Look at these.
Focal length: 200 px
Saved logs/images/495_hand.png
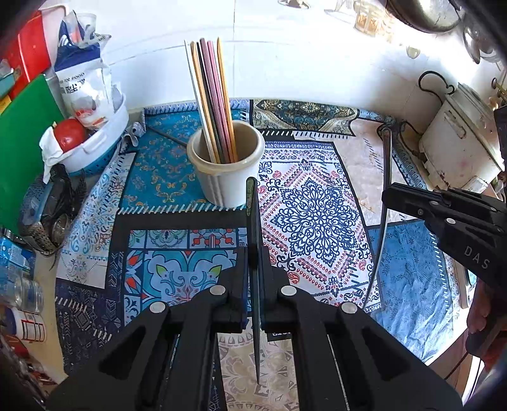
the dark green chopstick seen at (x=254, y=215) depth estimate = 13.4 cm
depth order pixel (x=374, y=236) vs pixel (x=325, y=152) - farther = pixel (x=325, y=152)
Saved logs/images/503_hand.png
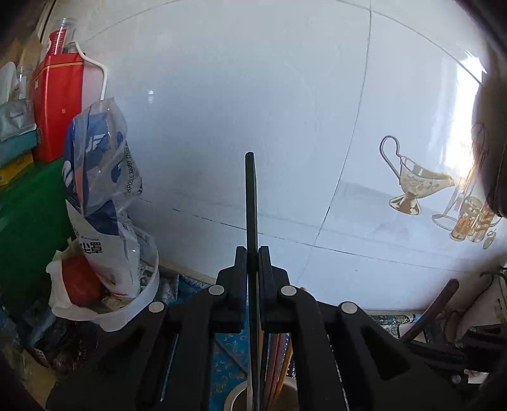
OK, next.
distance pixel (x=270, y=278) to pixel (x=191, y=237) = 23.0 cm
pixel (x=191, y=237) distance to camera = 28.9 cm
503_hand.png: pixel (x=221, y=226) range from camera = 26.4 cm
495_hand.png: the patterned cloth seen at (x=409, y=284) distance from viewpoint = 22.8 cm
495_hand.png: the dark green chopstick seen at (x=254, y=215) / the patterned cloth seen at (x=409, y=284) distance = 30.5 cm
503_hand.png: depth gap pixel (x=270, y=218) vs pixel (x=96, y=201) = 11.2 cm
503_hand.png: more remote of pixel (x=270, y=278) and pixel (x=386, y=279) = pixel (x=386, y=279)
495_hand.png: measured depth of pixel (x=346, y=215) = 28.9 cm
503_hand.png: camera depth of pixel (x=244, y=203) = 23.8 cm
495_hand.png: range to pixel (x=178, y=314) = 6.6 cm
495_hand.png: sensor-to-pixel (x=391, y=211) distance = 29.7 cm
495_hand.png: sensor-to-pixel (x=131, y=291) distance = 20.8 cm
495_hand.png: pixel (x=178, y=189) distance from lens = 29.6 cm
